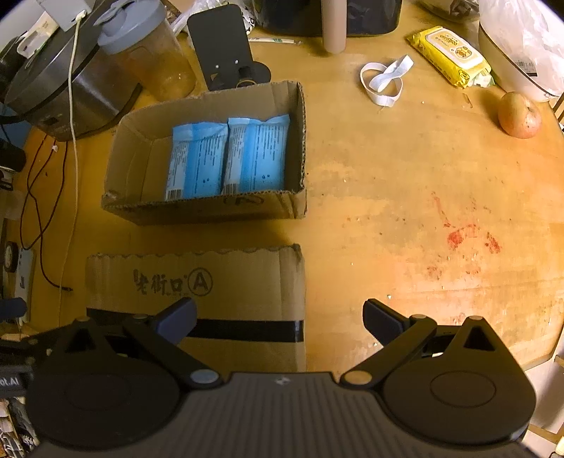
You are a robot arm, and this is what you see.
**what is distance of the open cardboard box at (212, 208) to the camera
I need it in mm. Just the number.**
251

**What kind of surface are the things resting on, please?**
They are on a worn, light brown wooden tabletop.

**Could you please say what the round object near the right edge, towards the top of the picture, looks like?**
A reddish-orange round fruit

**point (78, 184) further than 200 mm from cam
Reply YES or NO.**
YES.

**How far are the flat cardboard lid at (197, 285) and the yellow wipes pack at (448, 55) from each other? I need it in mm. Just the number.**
462

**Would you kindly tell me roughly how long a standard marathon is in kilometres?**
About 42 kilometres

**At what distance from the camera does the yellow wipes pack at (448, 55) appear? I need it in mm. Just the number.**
266

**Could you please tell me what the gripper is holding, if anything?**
The gripper doesn't appear to be holding anything.

